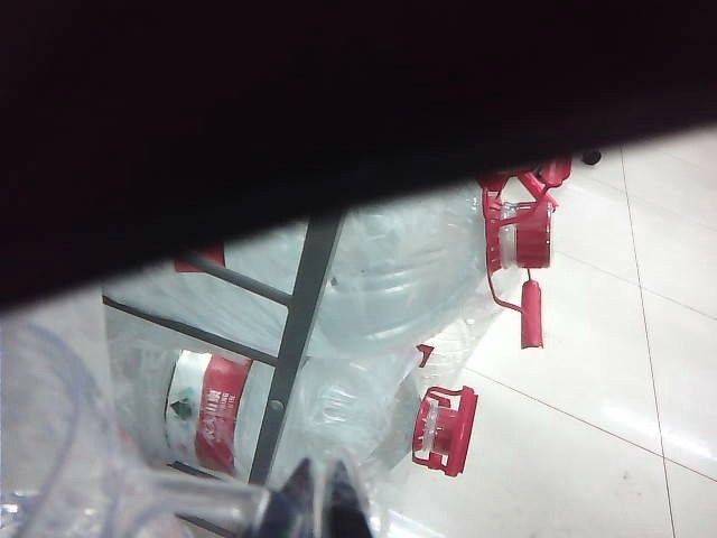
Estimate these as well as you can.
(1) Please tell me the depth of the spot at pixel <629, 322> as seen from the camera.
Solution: 119.6 cm
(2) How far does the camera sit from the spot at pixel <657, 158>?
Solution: 188.4 cm
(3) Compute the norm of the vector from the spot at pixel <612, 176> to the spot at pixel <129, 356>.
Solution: 160.2 cm
